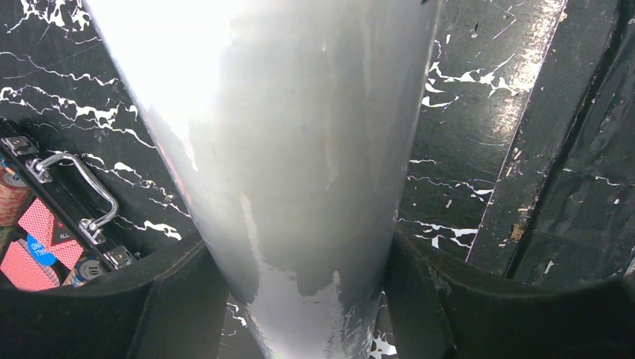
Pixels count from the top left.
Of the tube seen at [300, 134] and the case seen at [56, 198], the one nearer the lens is the tube.
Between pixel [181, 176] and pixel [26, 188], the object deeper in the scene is pixel [26, 188].
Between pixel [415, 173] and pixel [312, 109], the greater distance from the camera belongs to pixel [415, 173].
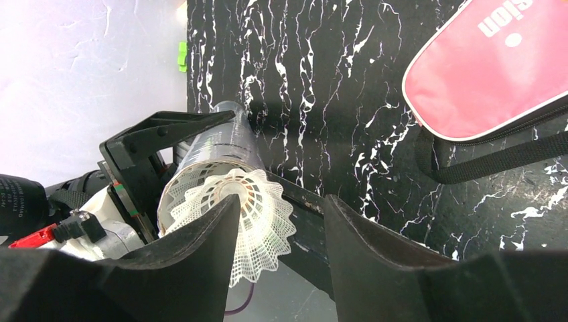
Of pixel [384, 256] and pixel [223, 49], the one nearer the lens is pixel [384, 256].
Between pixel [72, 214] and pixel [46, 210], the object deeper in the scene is pixel [46, 210].
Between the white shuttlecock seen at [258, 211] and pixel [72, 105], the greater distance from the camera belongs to pixel [72, 105].
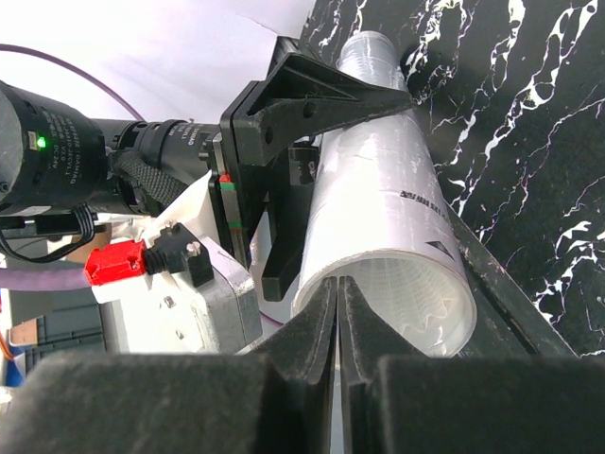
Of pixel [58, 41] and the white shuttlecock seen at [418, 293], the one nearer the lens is the white shuttlecock seen at [418, 293].
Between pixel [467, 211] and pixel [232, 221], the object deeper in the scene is pixel [467, 211].
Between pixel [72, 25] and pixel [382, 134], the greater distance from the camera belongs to pixel [72, 25].
